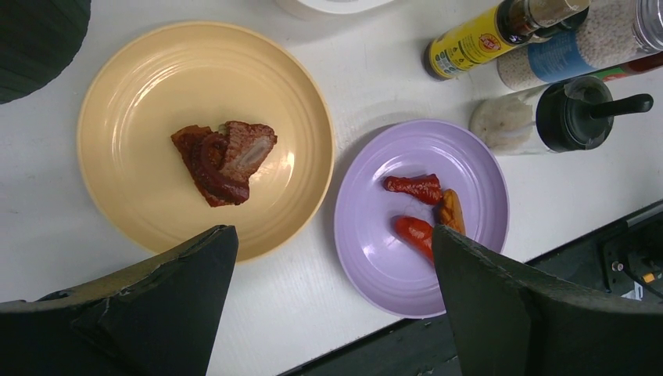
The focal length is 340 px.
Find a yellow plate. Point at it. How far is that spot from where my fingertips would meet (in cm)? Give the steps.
Where the fingertips would meet: pixel (332, 233), depth ≈ 14.9 cm
Yellow plate: pixel (201, 74), depth ≈ 28.8 cm
Forward = object depth - fingertip depth = 28.8 - 14.9 = 13.9 cm
Right of the fingertips ≈ -11.3 cm
Down from the fingertips ≈ -11.8 cm
Total distance = √(forward² + right² + down²) = √(13.9² + (-11.3)² + (-11.8)²) = 21.5 cm
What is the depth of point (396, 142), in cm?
33.6
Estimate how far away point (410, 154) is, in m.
0.348
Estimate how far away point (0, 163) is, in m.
0.259
